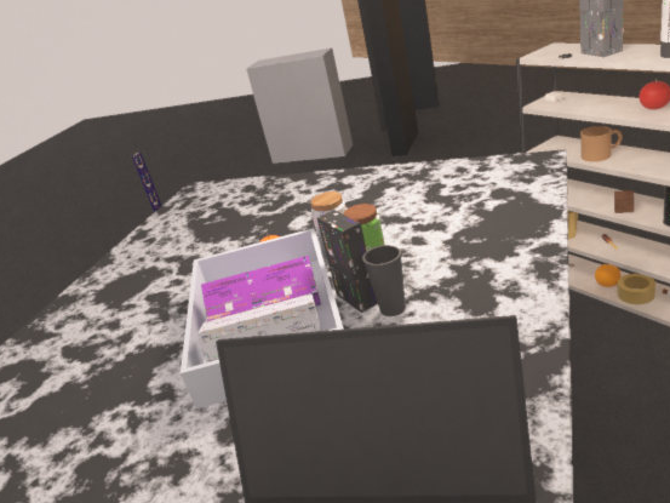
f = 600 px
The box at pixel (259, 289) to the spot at (577, 102), how far? A rough figure will do. 1306 mm
What's the z-distance of the cup at pixel (387, 278) from the camera? A rough figure will do. 1015 mm
Which of these two is further from the camera: the box at pixel (259, 289), the spot at (527, 484)? the box at pixel (259, 289)
